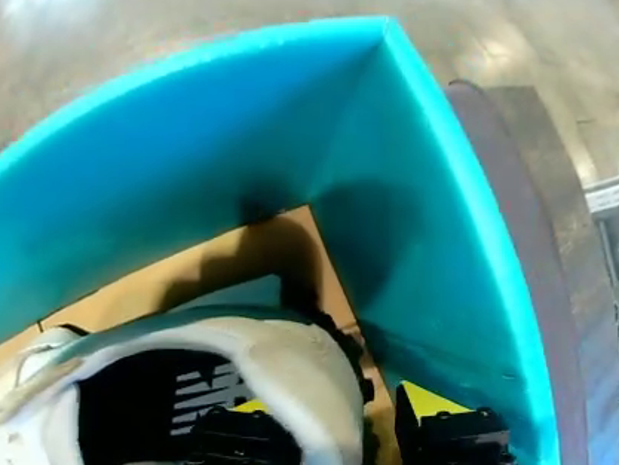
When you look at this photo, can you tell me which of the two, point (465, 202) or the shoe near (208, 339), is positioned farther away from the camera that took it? The shoe near (208, 339).
